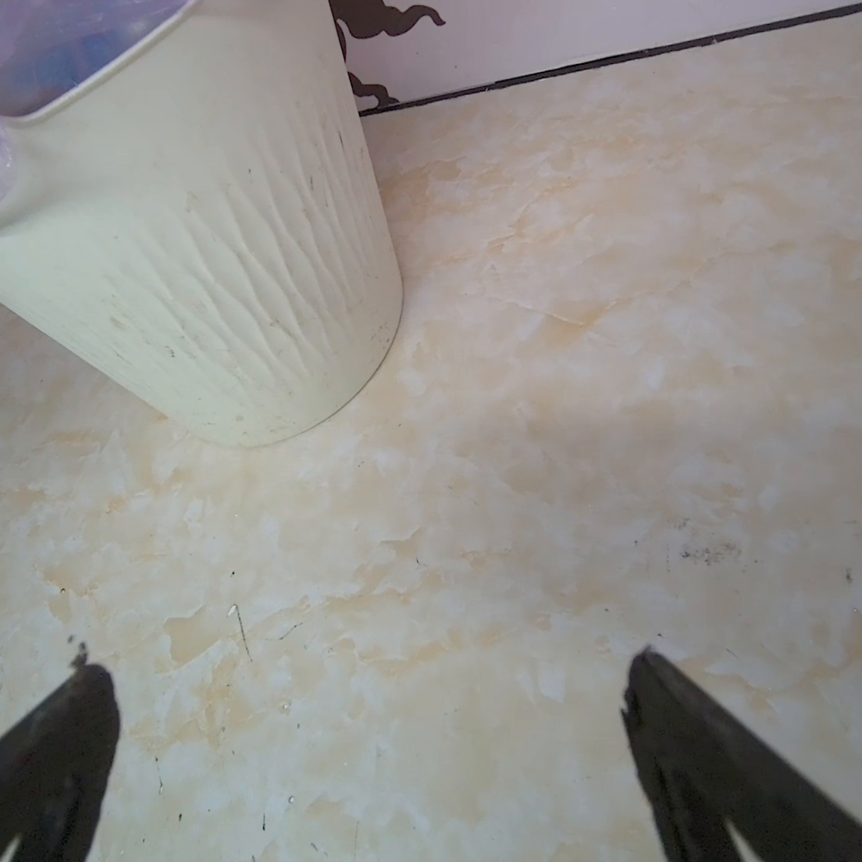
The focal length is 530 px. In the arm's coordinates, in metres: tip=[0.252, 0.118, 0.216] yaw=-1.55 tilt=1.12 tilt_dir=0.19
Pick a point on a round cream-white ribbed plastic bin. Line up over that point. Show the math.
Round cream-white ribbed plastic bin: pixel (185, 241)
Where the gripper would land: (502, 748)
Error right in the picture ≈ -0.085 m
Error up in the picture ≈ 0.164 m
Picture right, in the arm's axes = (cos(yaw), sin(yaw)) = (cos(-1.55), sin(-1.55)) = (0.021, -1.000)
Picture up, in the arm's axes = (-sin(yaw), cos(yaw)) = (1.000, 0.021)
Move = error right × picture right + error up × picture up = -0.085 × (0.021, -1.000) + 0.164 × (1.000, 0.021) = (0.162, 0.088) m
Target = tip + move = (0.252, 0.118) + (0.162, 0.088) = (0.414, 0.206) m
Distance to move = √(0.162² + 0.088²) = 0.184 m
Lined up to begin with (within 0.02 m)? 0.184 ≥ 0.02, so no
